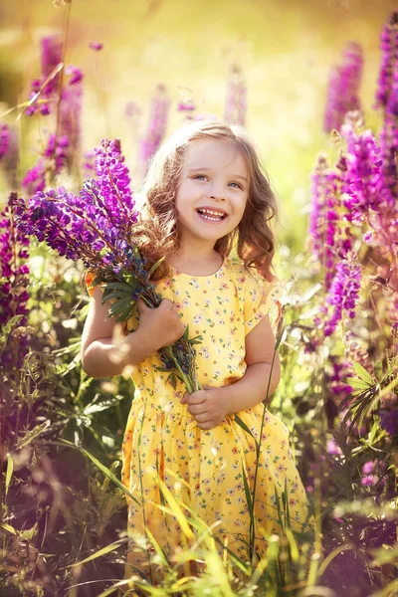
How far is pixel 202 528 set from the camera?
1629 mm

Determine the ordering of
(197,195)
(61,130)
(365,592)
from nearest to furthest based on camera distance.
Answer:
(365,592) → (197,195) → (61,130)

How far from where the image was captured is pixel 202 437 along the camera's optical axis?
6.66 ft

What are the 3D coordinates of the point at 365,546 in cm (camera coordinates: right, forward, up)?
(42, 177, -62)

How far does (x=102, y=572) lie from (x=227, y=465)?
51 cm

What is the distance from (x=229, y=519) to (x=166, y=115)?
9.54 feet

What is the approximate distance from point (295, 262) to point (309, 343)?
3.67ft

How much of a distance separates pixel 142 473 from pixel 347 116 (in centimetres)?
134

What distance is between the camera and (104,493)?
210 centimetres

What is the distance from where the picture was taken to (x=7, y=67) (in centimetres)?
911

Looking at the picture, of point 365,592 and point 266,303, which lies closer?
point 365,592

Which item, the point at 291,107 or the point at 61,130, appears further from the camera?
the point at 291,107

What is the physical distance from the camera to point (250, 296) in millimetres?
2246

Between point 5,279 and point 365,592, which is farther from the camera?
point 5,279

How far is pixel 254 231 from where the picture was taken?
7.82ft

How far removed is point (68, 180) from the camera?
10.8 ft

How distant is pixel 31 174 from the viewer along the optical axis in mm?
3070

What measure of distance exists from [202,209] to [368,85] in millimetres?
6774

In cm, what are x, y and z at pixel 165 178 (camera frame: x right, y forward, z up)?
(-10, 222, 38)

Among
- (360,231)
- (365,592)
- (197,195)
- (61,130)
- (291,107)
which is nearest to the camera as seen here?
(365,592)

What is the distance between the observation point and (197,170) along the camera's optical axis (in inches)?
83.2

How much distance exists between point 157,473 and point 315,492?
1.47 feet

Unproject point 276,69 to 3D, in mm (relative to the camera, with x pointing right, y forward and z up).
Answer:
(1045, 9578, 3109)
